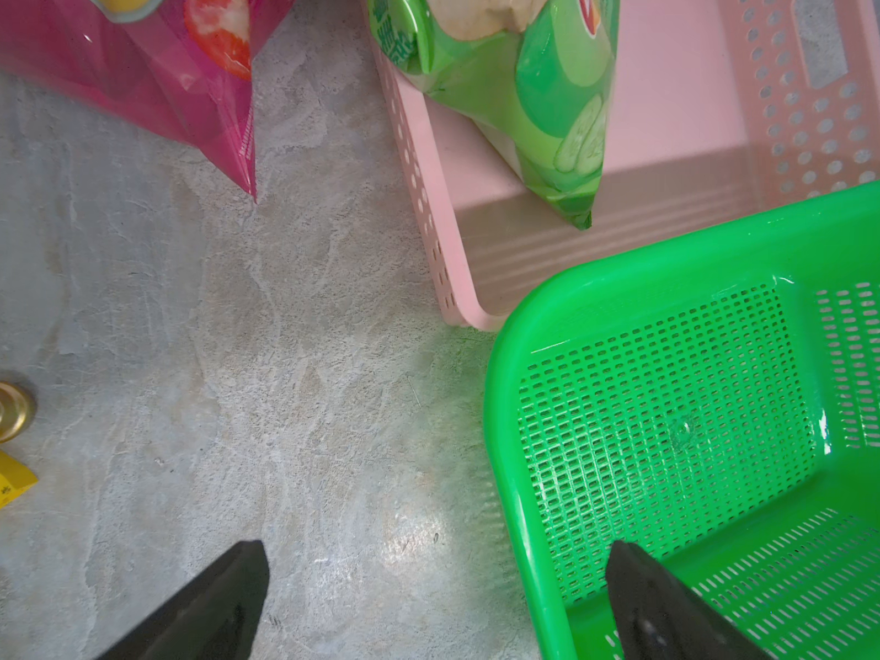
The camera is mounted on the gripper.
[request] Swinging the camera to the right, is the green basket @ x=734, y=401 lost from view later or earlier than the middle of the current shot?
[reply] later
[request] If the photo were rotated a quarter turn counterclockwise, would the pink basket @ x=730, y=141 end up nearer the bottom or top?
[reply] top
